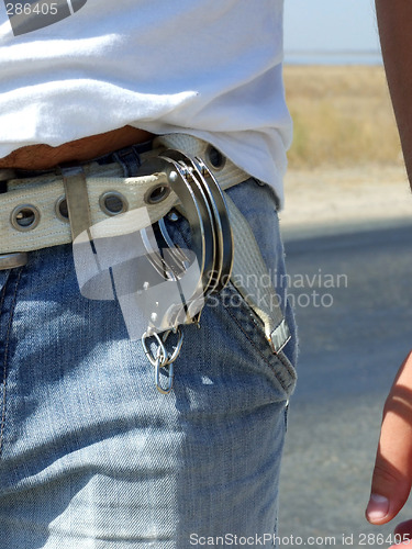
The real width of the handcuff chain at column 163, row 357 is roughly 18 mm.
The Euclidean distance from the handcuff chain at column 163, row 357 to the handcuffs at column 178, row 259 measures 60 mm.
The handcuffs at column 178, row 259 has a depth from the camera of 837 mm.
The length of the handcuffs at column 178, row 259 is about 142 mm.
